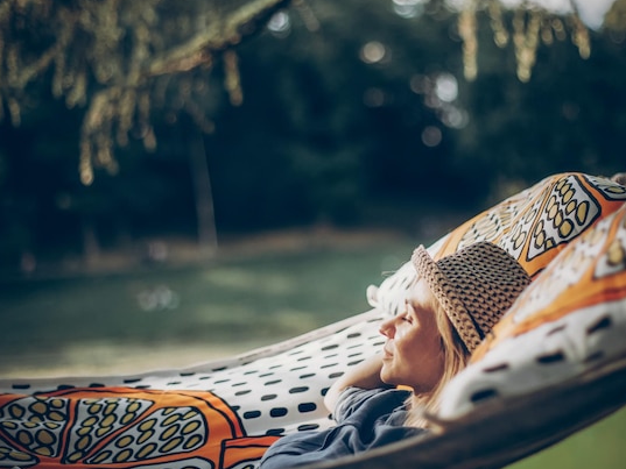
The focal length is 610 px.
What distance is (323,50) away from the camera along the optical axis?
1126 centimetres

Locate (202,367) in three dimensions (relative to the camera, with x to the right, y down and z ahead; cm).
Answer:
(-38, 46, 213)

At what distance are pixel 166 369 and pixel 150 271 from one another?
6285 millimetres

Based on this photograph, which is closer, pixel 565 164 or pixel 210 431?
pixel 210 431

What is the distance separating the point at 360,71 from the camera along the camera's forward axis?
465 inches

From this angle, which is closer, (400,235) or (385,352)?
(385,352)

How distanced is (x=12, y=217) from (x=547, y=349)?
27.1ft

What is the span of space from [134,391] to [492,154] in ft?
28.9

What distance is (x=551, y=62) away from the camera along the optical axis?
27.3ft

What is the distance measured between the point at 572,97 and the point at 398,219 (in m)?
4.31

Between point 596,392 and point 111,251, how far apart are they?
922 centimetres

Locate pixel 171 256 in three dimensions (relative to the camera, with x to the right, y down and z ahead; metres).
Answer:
(-2.16, 0.34, 9.41)

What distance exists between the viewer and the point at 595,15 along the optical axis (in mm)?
4028

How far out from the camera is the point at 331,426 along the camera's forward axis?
4.96 ft

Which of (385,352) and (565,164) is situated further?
(565,164)

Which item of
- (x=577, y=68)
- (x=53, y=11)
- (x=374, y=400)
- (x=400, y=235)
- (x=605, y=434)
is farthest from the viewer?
(x=400, y=235)

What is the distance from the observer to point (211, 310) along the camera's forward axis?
6.15 meters

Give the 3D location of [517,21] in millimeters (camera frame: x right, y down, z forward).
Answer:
(1003, -1049, 3028)

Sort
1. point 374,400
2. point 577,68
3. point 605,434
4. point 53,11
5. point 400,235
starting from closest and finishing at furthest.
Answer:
point 605,434 < point 374,400 < point 53,11 < point 577,68 < point 400,235

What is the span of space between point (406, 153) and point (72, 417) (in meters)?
11.2

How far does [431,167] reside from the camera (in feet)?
40.6

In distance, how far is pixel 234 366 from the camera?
7.03 ft

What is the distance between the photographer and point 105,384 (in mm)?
2005
